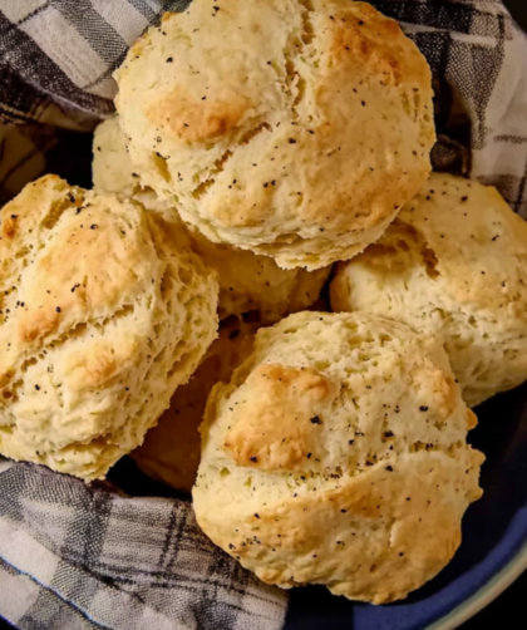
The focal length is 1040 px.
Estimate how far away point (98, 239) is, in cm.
25.3
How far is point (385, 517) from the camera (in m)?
0.253
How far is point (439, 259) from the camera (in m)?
0.274
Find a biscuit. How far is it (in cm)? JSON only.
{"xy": [339, 458], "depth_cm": 25.0}
